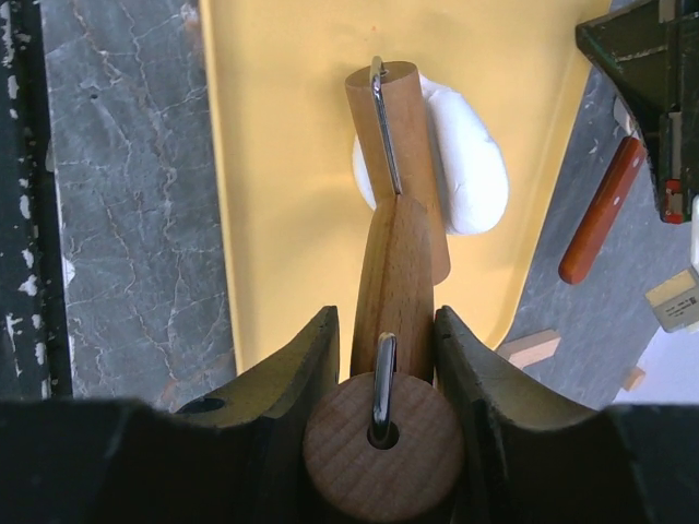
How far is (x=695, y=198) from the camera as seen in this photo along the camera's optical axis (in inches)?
7.32

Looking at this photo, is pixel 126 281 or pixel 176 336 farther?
pixel 176 336

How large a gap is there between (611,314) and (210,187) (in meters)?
0.483

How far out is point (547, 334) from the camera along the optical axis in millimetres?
443

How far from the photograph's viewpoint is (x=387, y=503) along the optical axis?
7.8 cm

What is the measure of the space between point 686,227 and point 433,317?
519mm

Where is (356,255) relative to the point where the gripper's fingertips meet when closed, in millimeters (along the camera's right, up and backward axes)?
(-7, 21, -120)

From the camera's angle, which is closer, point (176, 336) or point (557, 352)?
point (176, 336)

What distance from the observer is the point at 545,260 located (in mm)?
379

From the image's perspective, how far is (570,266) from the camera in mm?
346

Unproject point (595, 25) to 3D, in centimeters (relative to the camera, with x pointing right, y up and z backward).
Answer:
(13.3, 12.8, -24.4)

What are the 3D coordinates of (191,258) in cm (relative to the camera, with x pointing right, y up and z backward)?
(-7.1, 0.2, -22.0)

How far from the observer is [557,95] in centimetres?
28.1

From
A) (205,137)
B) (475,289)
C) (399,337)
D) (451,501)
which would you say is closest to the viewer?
(451,501)

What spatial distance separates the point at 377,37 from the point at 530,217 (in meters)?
0.182

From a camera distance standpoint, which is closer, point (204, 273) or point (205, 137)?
point (205, 137)

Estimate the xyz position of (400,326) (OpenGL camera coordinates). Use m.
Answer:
(0.014, -0.017, -0.126)

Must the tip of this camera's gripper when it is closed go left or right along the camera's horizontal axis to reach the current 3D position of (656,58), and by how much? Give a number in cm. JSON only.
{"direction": "right", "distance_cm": 13.4}

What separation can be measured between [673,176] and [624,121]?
14.7cm

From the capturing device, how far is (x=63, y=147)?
6.87 inches

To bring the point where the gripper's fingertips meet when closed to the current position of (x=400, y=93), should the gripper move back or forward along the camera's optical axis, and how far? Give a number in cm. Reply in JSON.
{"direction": "forward", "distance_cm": 2.9}

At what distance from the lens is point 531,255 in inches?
13.54

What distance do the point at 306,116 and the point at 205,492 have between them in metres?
0.181

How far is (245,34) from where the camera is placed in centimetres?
18.1

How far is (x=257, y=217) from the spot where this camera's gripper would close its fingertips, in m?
0.100

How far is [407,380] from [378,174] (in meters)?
0.109

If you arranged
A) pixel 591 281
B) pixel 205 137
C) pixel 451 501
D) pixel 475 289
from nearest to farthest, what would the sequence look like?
1. pixel 451 501
2. pixel 205 137
3. pixel 475 289
4. pixel 591 281
